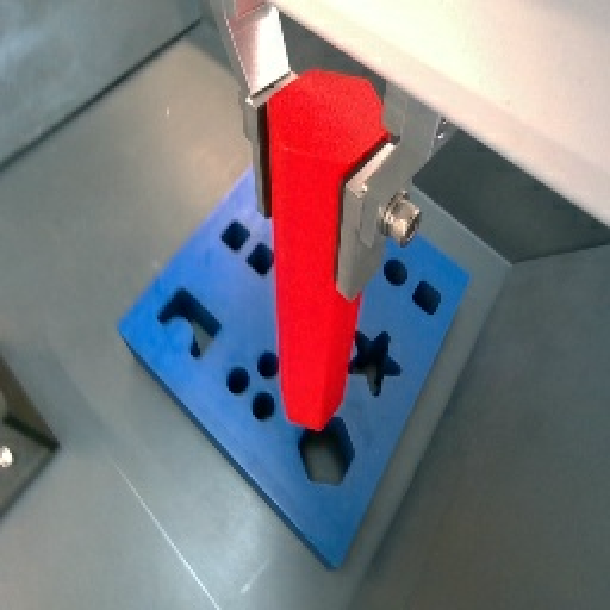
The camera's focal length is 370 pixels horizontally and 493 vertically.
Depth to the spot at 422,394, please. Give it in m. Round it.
0.35
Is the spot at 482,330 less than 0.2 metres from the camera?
No.
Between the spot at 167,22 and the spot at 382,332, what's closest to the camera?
spot at 382,332
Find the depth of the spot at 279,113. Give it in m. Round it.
0.12
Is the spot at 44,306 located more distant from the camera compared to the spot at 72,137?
No.
